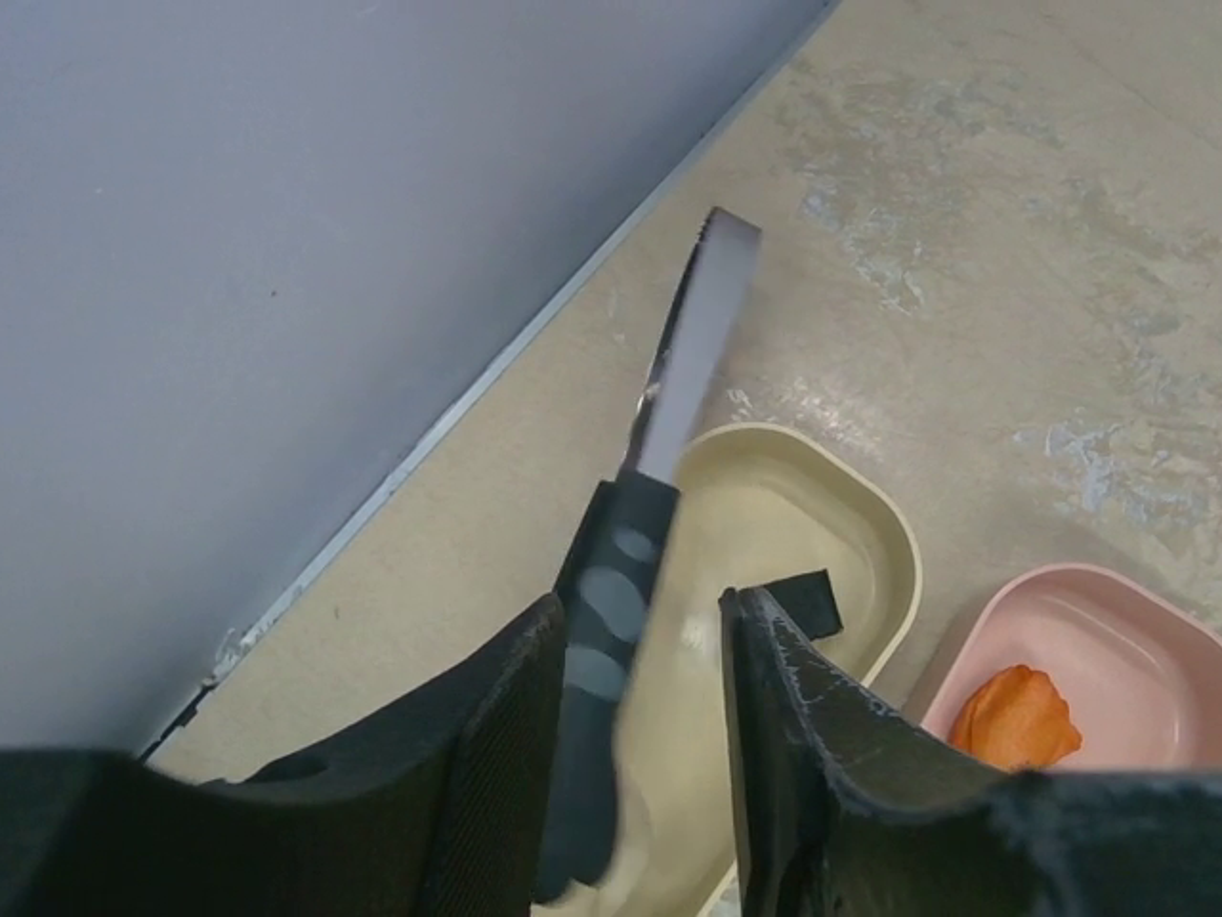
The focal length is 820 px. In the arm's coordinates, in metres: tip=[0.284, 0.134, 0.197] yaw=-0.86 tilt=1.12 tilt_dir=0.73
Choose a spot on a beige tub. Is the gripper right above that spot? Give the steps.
Beige tub: pixel (779, 516)
Spot straight below the gripper: (697, 652)
Gap right in the picture ≈ 0.034 m
Gap up in the picture ≈ 0.054 m
Picture right, in the arm's axes = (cos(yaw), sin(yaw)) = (cos(-0.86), sin(-0.86)) = (0.652, -0.758)
Picture up, in the arm's axes = (-sin(yaw), cos(yaw)) = (0.758, 0.652)
Move = gap right × picture right + gap up × picture up = 0.034 × (0.652, -0.758) + 0.054 × (0.758, 0.652) = (0.063, 0.009) m
Goal = tip + move = (0.284, 0.134) + (0.063, 0.009) = (0.347, 0.143) m
Distance to move = √(0.063² + 0.009²) = 0.064 m
Lined up (within 0.02 m)? 0.064 ≥ 0.02, so no
